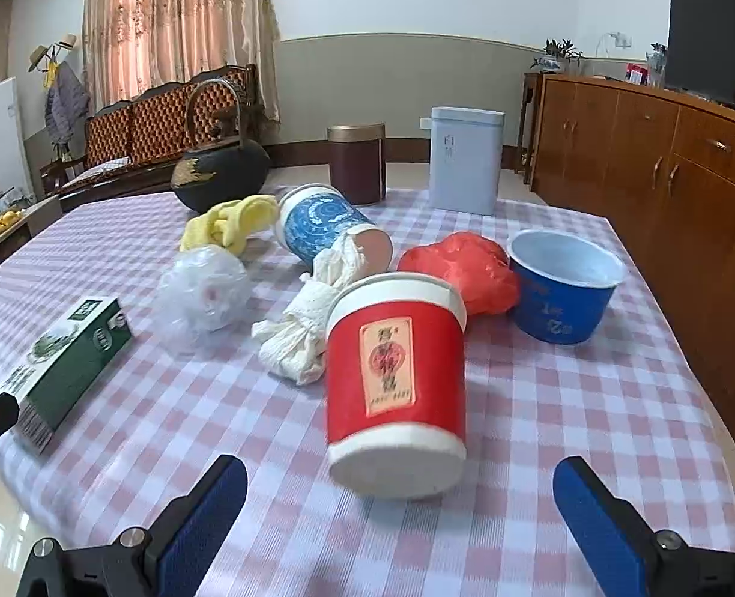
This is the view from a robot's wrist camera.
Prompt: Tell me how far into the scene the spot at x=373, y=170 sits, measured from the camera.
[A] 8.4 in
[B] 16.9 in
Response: [B]

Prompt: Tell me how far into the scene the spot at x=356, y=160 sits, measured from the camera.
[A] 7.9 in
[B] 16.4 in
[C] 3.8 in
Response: [B]

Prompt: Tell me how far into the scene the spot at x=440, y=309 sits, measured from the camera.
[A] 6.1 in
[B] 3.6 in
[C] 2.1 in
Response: [A]

